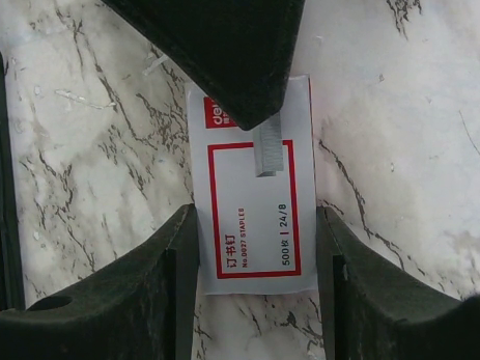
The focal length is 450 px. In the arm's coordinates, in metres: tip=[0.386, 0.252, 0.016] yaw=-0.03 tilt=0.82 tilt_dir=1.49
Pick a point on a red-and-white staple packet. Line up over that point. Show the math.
Red-and-white staple packet: pixel (254, 208)
Spot straight below the gripper: (261, 215)
Error right in the picture ≈ -0.003 m
Error up in the picture ≈ 0.004 m
Picture right, in the arm's axes = (cos(yaw), sin(yaw)) = (cos(-0.03), sin(-0.03)) = (1.000, -0.030)
Picture up, in the arm's axes = (-sin(yaw), cos(yaw)) = (0.030, 1.000)
Move = error right × picture right + error up × picture up = -0.003 × (1.000, -0.030) + 0.004 × (0.030, 1.000) = (-0.003, 0.004) m
Goal = tip + move = (0.386, 0.252) + (-0.003, 0.004) = (0.383, 0.256) m
Length of the move = √((-0.003)² + 0.004²) = 0.005 m
Lined up before the move (within 0.02 m)? 0.005 < 0.02, so yes
